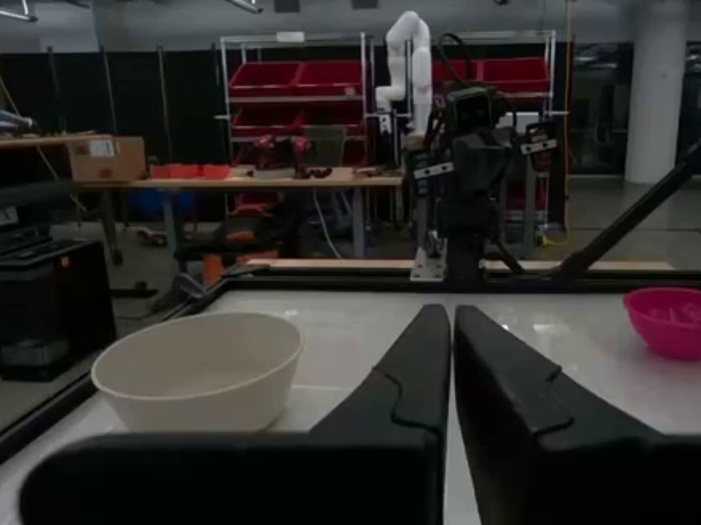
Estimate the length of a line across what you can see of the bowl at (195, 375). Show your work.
Actual size ~ 16.2 cm
Opposite edges: (91, 371), (294, 371)
Size in the image = 294 - 91 = 203 px
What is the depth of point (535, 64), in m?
3.922
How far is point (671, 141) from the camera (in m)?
4.611
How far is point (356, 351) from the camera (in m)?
0.582
